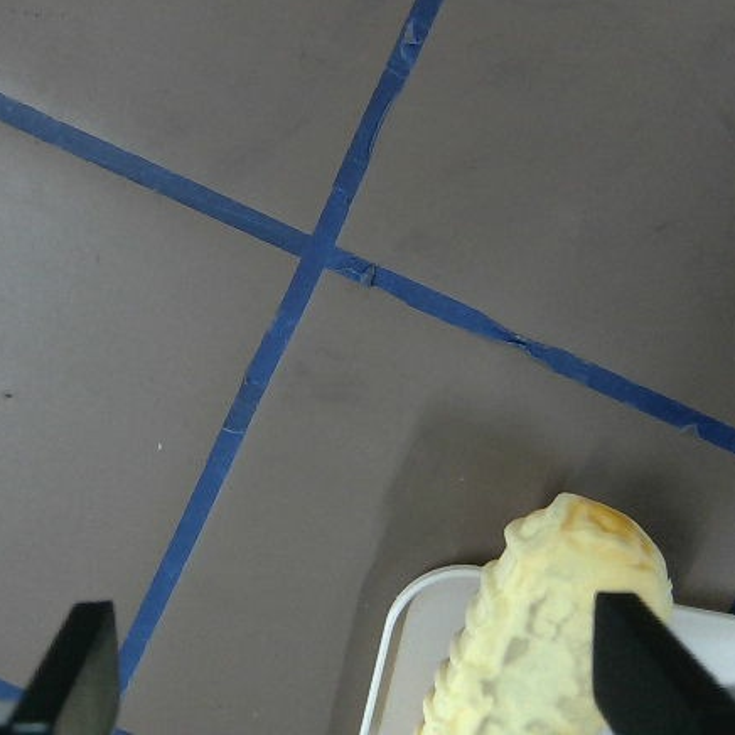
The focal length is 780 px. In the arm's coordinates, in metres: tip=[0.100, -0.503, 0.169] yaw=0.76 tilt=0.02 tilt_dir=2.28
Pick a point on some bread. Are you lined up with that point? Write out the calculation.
Bread: pixel (560, 634)
Spot straight below the gripper: (320, 428)
Offset right in the picture ≈ 0.086 m
Offset up in the picture ≈ -0.068 m
Picture right, in the arm's axes = (cos(yaw), sin(yaw)) = (cos(0.76), sin(0.76)) = (0.725, 0.689)
Picture up, in the arm's axes = (-sin(yaw), cos(yaw)) = (-0.689, 0.725)
Move = offset right × picture right + offset up × picture up = 0.086 × (0.725, 0.689) + (-0.068) × (-0.689, 0.725) = (0.109, 0.010) m
New position = tip + move = (0.100, -0.503) + (0.109, 0.010) = (0.209, -0.493) m
Distance to move = √(0.109² + 0.010²) = 0.109 m
Lined up (within 0.02 m)? 0.109 ≥ 0.02, so no
